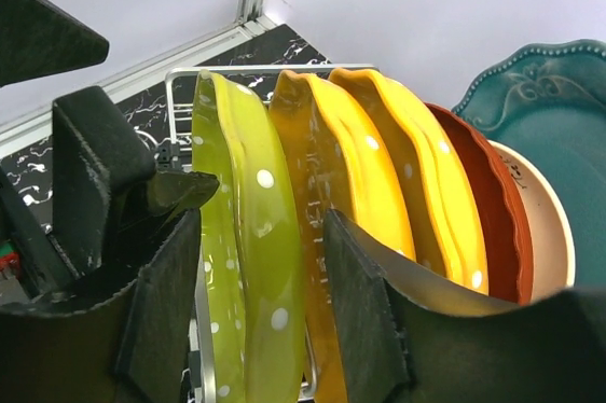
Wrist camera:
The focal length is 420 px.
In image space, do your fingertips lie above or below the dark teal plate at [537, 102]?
below
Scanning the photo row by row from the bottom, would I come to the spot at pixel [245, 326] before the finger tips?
yes
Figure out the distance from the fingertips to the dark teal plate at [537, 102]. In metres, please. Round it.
0.22
